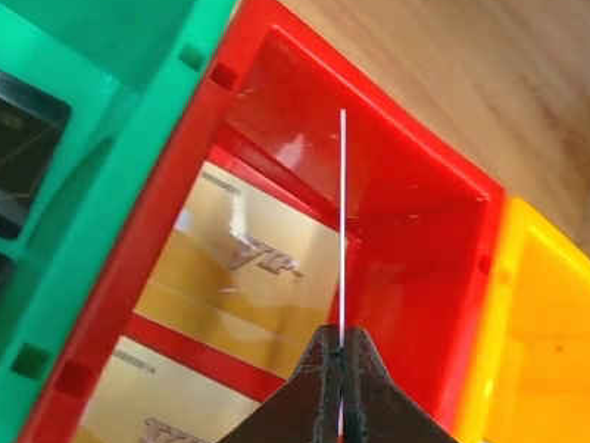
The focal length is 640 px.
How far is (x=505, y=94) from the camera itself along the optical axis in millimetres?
380

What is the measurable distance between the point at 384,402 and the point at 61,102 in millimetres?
181

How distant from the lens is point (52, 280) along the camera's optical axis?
0.147 meters

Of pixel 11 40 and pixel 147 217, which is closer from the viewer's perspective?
pixel 147 217

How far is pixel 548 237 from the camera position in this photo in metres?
0.242

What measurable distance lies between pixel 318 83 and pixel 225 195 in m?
0.068

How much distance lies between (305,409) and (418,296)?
0.150m

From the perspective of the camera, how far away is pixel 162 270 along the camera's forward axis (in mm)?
236

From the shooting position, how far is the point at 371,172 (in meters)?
0.243

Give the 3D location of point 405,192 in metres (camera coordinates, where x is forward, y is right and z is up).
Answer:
(0.246, 0.043, 0.011)

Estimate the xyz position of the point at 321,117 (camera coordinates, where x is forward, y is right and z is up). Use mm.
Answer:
(223, 10, 36)

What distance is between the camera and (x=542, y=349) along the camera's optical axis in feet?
1.051

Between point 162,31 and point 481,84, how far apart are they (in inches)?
8.65

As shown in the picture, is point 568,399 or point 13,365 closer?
point 13,365

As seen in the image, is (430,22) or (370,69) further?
(430,22)

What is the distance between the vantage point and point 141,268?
158 mm

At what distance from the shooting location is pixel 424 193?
243mm
